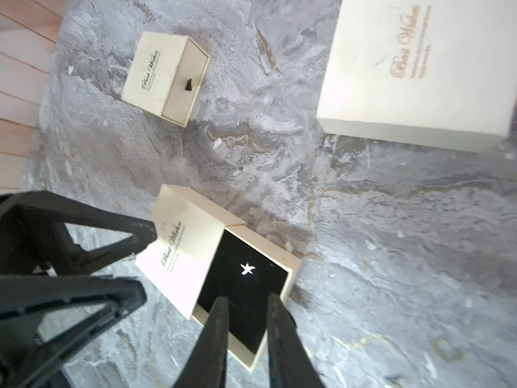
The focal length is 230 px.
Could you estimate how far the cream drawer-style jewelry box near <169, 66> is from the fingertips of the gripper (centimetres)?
approx 22.6 cm
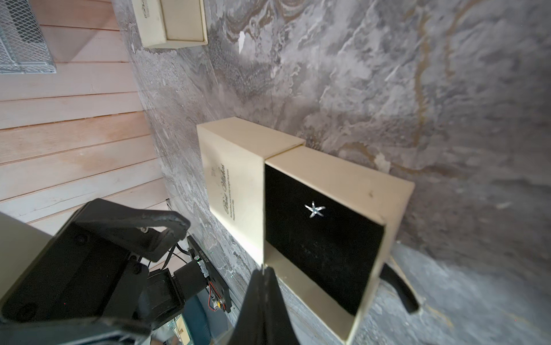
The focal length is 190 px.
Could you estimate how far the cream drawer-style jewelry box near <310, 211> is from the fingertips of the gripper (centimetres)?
approx 3.9 cm
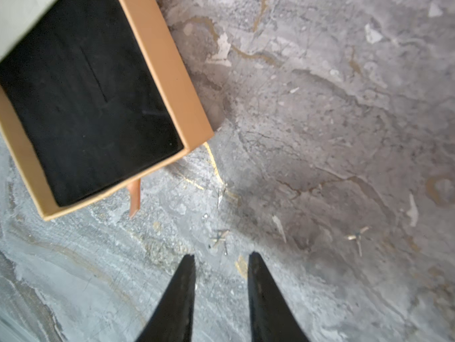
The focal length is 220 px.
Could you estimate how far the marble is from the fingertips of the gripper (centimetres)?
approx 9.8 cm
